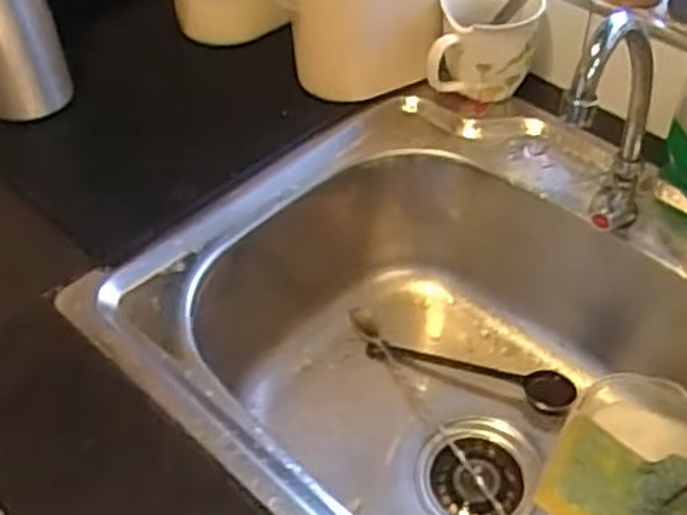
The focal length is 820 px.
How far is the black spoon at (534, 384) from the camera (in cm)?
77.3
